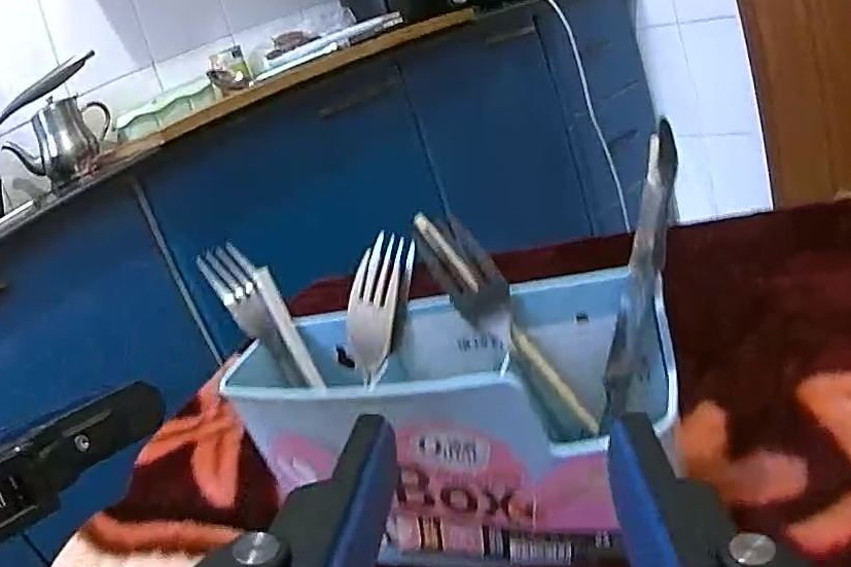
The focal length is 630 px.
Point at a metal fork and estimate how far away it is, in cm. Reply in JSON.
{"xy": [390, 258], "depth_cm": 28.1}
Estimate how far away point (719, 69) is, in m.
1.43
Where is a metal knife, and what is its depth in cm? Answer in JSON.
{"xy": [647, 258], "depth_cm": 22.6}
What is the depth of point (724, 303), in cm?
39.4
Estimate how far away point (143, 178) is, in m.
0.71
